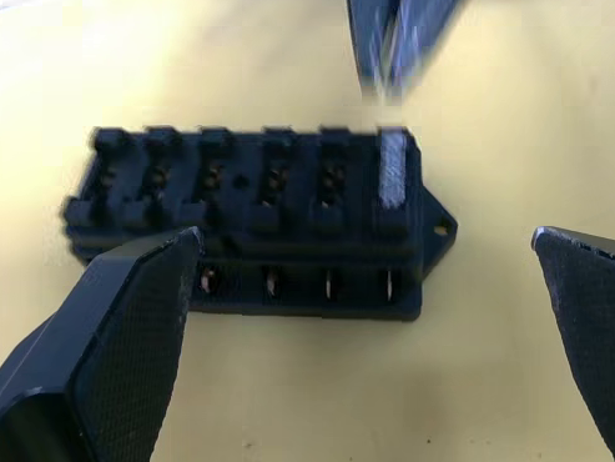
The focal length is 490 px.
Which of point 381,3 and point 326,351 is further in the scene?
point 326,351

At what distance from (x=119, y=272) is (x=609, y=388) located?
0.256 ft

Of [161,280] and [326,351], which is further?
[326,351]

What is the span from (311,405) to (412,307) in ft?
0.116

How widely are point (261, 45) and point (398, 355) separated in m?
0.129

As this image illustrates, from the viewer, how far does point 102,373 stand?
6.2 centimetres

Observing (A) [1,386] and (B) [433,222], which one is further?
(B) [433,222]

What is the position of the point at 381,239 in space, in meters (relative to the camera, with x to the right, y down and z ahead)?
(0.018, 0.002, 0.119)

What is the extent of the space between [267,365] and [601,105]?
0.139 meters

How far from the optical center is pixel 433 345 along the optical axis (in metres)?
0.128

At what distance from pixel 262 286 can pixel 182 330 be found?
42mm

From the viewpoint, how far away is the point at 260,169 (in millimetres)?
125

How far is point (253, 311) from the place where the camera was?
0.450 ft

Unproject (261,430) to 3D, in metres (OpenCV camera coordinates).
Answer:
(-0.011, 0.048, 0.120)

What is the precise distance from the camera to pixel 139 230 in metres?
0.120

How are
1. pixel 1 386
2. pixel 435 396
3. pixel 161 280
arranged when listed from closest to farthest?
1. pixel 1 386
2. pixel 161 280
3. pixel 435 396

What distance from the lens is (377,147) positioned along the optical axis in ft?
0.405

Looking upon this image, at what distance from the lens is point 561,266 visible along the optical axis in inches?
3.51

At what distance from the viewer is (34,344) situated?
6.3 centimetres

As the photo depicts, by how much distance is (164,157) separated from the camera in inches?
5.14

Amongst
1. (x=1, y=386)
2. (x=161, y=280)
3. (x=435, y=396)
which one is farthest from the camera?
(x=435, y=396)

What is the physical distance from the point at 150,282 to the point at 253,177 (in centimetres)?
5.4

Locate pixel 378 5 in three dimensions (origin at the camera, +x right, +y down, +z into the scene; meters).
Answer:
(0.013, -0.041, 0.088)
